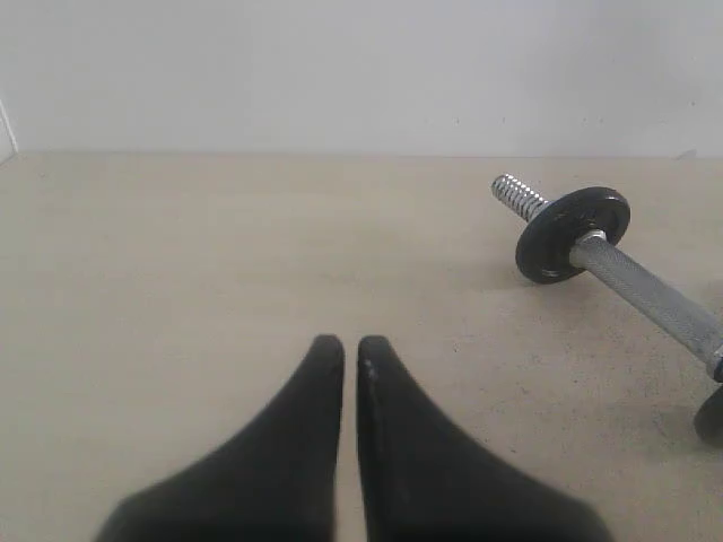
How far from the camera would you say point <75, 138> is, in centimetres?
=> 67.9 cm.
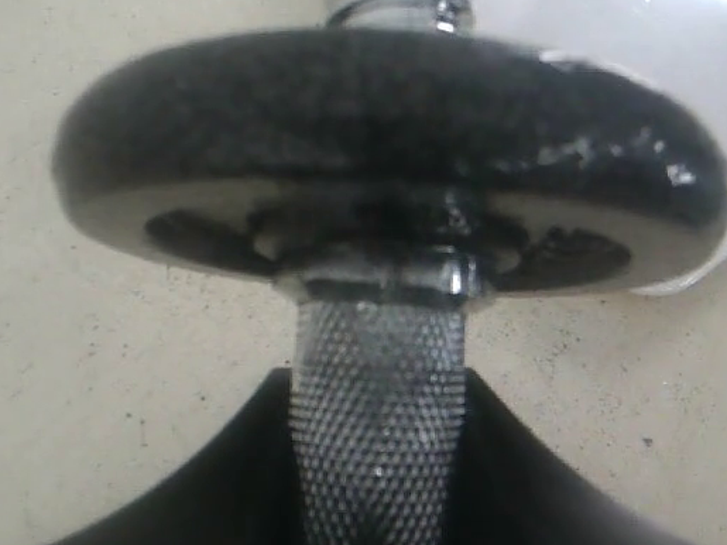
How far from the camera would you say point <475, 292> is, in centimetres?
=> 8.7 cm.
